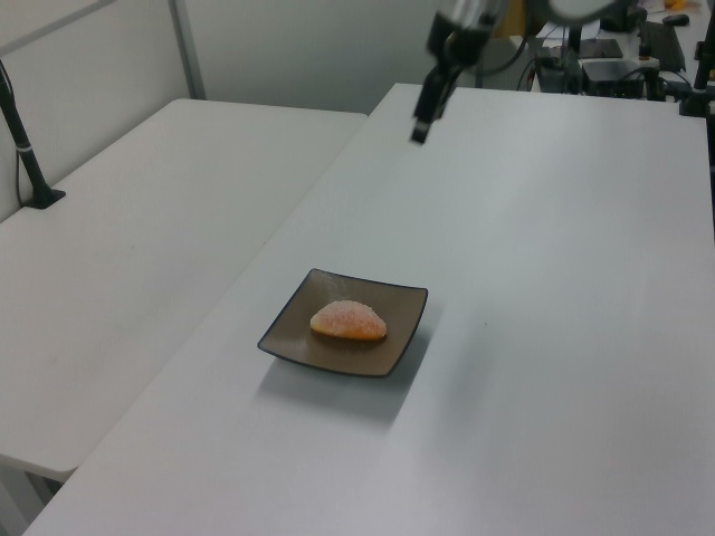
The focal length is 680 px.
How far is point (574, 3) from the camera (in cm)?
71.7
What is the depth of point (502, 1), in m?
0.821
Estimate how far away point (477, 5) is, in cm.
81.4
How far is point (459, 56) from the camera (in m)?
0.865
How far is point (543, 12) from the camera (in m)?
0.745
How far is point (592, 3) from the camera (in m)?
0.717
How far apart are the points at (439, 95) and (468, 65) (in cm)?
5.7
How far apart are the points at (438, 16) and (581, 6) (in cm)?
20.2
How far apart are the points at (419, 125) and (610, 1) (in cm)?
28.4
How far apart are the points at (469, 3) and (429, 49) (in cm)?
8.6
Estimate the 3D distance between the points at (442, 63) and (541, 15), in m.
0.154
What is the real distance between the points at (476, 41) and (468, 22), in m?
0.032
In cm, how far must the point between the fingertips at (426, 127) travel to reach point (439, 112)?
4.5
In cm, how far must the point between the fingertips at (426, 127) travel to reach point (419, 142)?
4.9
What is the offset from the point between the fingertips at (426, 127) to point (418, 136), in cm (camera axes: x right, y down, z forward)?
-1.5, 2.2, -4.8
